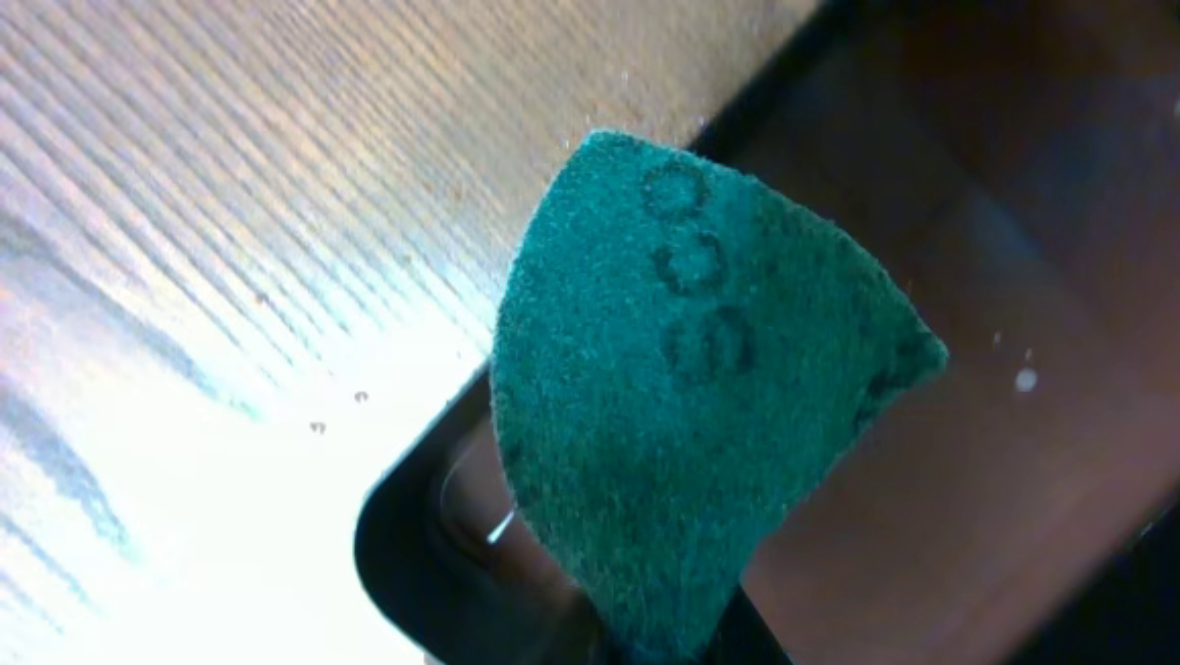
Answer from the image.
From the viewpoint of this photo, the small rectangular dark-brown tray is 201 millimeters away.
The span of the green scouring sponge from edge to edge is 46 millimeters.
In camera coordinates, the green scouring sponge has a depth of 77 millimeters.
